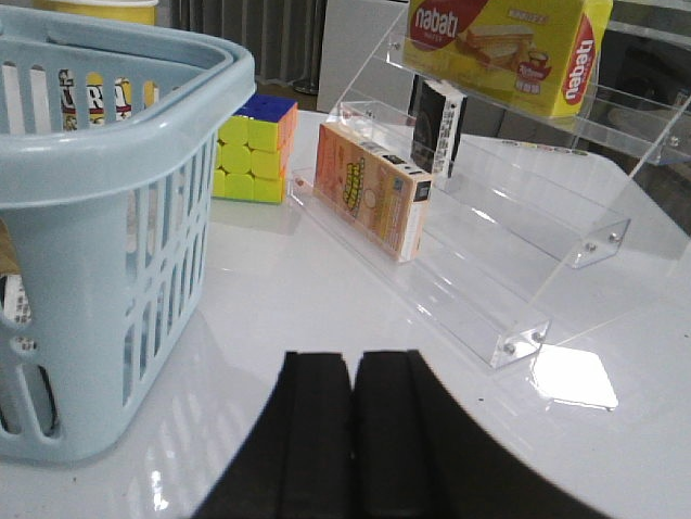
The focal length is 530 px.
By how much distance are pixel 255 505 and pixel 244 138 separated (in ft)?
1.61

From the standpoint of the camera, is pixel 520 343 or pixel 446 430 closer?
pixel 446 430

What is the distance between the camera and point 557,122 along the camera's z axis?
437 mm

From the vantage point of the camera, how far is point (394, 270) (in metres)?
0.48

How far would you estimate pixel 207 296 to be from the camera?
0.42 meters

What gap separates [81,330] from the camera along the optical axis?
0.736 ft

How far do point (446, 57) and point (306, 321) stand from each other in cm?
28.8

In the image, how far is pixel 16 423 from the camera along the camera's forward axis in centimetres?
25.9

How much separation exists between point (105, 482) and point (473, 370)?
24.0 cm

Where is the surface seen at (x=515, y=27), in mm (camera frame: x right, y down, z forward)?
(140, -190, 438)

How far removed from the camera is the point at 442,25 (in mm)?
503

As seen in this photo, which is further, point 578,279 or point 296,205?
point 296,205

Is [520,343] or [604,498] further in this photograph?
[520,343]

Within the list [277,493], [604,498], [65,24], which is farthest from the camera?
[65,24]

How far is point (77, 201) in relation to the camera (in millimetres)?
174

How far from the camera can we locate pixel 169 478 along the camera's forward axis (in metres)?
0.28

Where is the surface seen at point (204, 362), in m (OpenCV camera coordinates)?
(-0.093, 0.068, 0.355)

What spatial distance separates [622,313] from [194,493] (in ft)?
1.25

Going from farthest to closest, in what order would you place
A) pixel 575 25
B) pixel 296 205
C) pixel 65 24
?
pixel 296 205, pixel 575 25, pixel 65 24

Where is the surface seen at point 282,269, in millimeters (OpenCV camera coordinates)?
(-55, 9, 464)

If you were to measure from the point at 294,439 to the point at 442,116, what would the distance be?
1.347 feet

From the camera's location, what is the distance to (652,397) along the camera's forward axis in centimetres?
38.1
